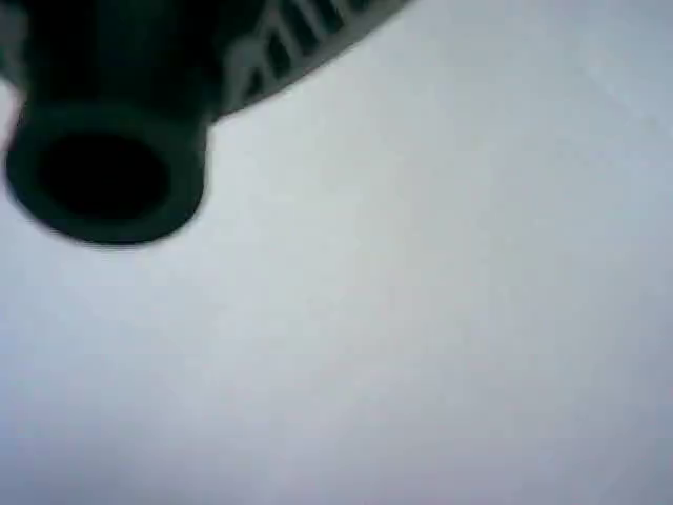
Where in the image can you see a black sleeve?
(100, 174)

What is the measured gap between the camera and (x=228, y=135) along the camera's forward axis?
0.177m
